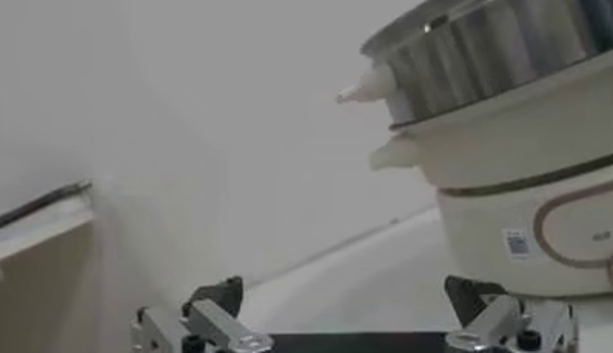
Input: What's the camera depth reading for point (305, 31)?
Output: About 72.8 centimetres from the camera.
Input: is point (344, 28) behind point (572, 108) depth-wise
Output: Yes.
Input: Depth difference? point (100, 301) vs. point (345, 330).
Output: Something like 33.1 centimetres.
